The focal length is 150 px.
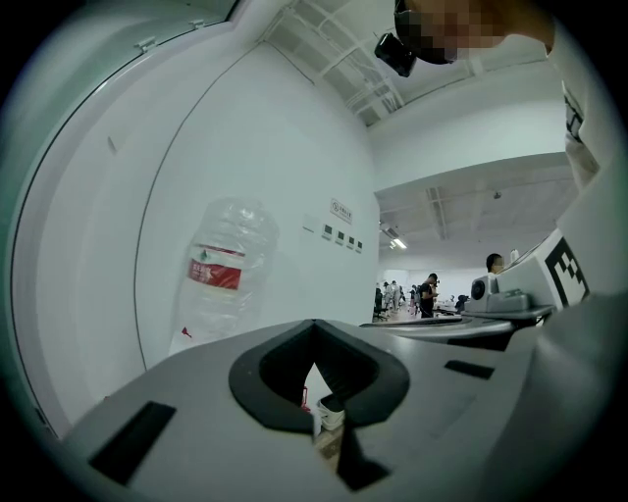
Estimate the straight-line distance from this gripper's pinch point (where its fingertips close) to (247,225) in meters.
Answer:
0.36

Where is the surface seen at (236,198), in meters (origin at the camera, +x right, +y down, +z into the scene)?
(-0.221, -0.147, 0.390)

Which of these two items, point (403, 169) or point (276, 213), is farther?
point (403, 169)

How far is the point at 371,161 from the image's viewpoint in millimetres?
1576

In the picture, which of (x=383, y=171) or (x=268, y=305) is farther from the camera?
(x=383, y=171)

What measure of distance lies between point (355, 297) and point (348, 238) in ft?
1.54

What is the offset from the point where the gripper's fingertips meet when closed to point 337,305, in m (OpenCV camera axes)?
(0.154, 0.331, 0.861)

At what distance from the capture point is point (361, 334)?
0.261 ft

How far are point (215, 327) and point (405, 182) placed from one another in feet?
5.63

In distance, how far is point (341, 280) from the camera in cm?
101.9

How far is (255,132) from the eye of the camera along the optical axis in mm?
643

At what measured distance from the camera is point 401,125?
1380 mm

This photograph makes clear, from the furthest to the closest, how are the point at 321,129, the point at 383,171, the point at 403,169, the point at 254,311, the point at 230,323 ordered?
the point at 383,171
the point at 403,169
the point at 321,129
the point at 254,311
the point at 230,323

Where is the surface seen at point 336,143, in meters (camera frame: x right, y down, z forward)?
(0.197, -0.918, 1.121)

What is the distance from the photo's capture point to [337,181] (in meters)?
1.07

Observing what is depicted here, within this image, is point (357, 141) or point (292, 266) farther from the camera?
point (357, 141)

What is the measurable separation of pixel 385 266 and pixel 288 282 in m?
5.72

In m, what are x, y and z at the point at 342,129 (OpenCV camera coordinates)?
(0.296, -1.197, 1.236)

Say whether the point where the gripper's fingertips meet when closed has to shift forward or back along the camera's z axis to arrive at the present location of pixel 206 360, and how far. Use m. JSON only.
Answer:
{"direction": "back", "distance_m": 0.063}

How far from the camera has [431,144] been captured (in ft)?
3.56

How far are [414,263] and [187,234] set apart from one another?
6.81 m

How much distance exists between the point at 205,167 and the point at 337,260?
892mm

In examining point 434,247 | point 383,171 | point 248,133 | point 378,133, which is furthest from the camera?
point 434,247

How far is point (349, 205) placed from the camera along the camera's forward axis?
1147 millimetres

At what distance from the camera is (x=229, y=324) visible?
33.1 centimetres

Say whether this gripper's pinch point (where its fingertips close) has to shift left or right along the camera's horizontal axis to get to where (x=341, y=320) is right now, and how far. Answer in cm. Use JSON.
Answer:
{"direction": "right", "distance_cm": 19.7}

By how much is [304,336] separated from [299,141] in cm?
108.0
